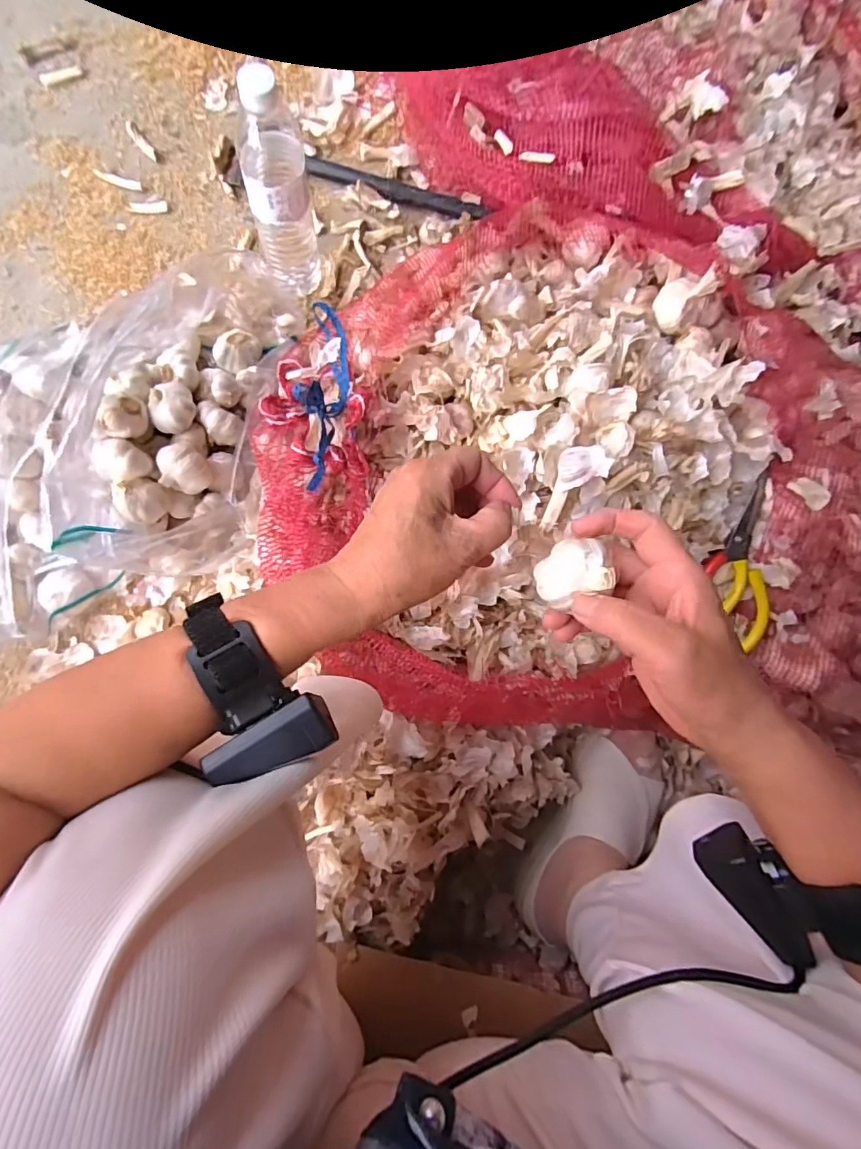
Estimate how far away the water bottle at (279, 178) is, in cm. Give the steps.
Endpoints: (260, 61), (300, 293)
True size ≈ 24.1 cm
Size in pixels = √((300 - 260)² + (293 - 61)²) = 235 px
Focal length ≈ 500 px
Depth = focal length × true size / size in pixels = 500 × 24.1 / 235 = 51.3 cm
